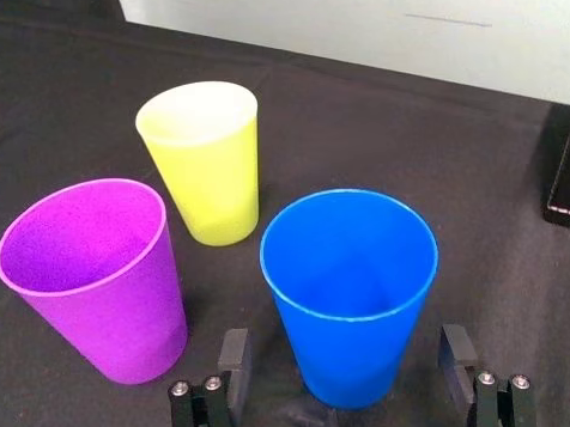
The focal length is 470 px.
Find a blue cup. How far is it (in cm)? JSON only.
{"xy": [349, 257], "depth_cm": 21.1}
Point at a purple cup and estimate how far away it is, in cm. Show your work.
Pixel: (88, 257)
Edges: (41, 201), (186, 336)
Apparent size = √((186 − 41)² + (336 − 201)²) = 198 px
Physical size ≈ 9.0 cm
Distance = focal length × physical size / apparent size = 470 × 9.0 / 198 = 21.4 cm
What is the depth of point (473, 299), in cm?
24.7
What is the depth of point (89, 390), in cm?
21.9
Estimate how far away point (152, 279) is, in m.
0.18
